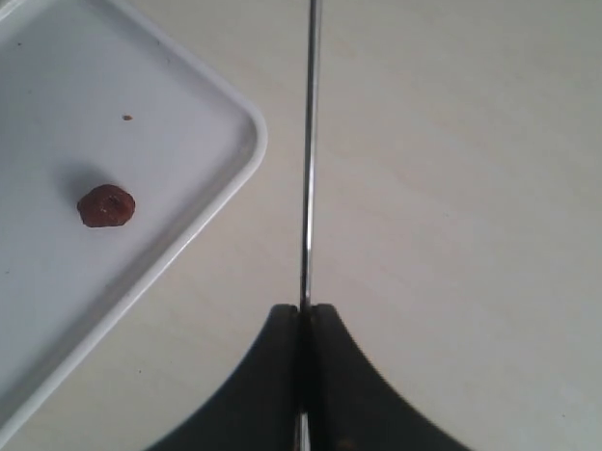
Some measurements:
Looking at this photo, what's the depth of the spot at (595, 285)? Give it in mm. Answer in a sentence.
The spot at (595, 285) sits 281mm from the camera.

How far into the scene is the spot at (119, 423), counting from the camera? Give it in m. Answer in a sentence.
From the lens, the spot at (119, 423) is about 0.257m away.

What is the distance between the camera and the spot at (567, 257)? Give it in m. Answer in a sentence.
Seen from the camera, the spot at (567, 257) lies at a depth of 0.284m.

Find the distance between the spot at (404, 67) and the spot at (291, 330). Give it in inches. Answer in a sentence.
In the real scene, the spot at (404, 67) and the spot at (291, 330) are separated by 9.7in, point to point.

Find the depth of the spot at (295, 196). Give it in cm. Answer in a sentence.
Looking through the camera, the spot at (295, 196) is about 28.4cm away.

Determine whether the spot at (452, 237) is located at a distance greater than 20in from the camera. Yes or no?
No.

